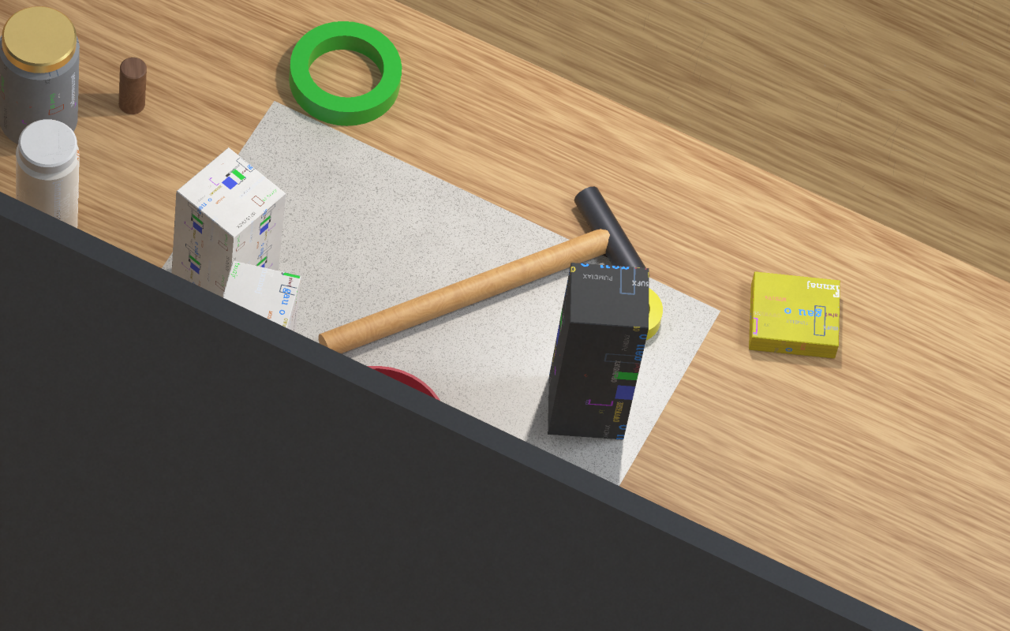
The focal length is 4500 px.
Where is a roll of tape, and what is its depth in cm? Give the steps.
Pixel: (338, 105)
Opposite edges: (289, 68), (400, 78)
Apparent size = √((400 - 289)² + (78 - 68)²) = 111 px
Physical size ≈ 11.1 cm
Depth = focal length × physical size / apparent size = 4500 × 11.1 / 111 = 450.0 cm
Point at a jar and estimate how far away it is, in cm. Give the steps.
Pixel: (49, 169)
Opposite edges: (16, 172), (78, 173)
Apparent size = √((78 - 16)² + (173 - 172)²) = 62 px
Physical size ≈ 5.9 cm
Depth = focal length × physical size / apparent size = 4500 × 5.9 / 62 = 428.2 cm
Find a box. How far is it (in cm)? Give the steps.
Pixel: (226, 222)
Opposite edges: (174, 217), (282, 227)
Apparent size = √((282 - 174)² + (227 - 217)²) = 108 px
Physical size ≈ 10.2 cm
Depth = focal length × physical size / apparent size = 4500 × 10.2 / 108 = 425.0 cm
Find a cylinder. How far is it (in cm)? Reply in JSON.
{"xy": [132, 85], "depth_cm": 442.3}
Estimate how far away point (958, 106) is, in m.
5.354
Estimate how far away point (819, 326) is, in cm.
437.8
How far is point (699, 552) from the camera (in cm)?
357.3
